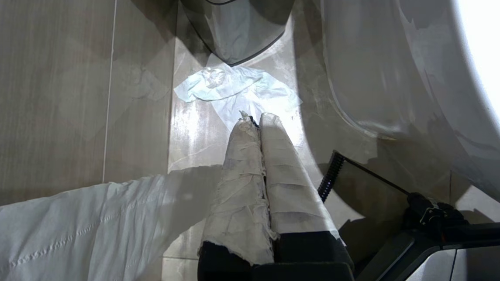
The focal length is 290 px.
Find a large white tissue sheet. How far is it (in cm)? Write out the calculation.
Pixel: (240, 88)
Endpoints: (222, 120), (255, 68)
Apparent span = √((255 - 222)² + (120 - 68)²) = 62 px
True span ≈ 13.6 cm
Depth = focal length × true span / apparent span = 290 × 13.6 / 62 = 63.6 cm
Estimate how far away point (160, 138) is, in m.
0.576
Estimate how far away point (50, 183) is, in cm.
27.4
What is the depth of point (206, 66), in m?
0.637
